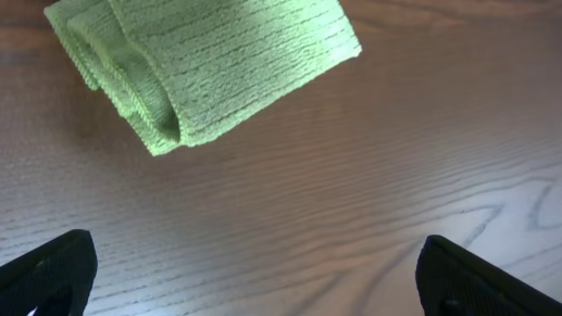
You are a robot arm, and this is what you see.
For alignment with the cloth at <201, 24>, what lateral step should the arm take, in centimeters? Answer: 2.7 centimeters to the left
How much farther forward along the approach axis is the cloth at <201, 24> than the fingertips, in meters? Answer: approx. 0.119 meters
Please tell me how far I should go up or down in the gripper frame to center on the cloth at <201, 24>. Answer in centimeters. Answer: 3.9 centimeters up
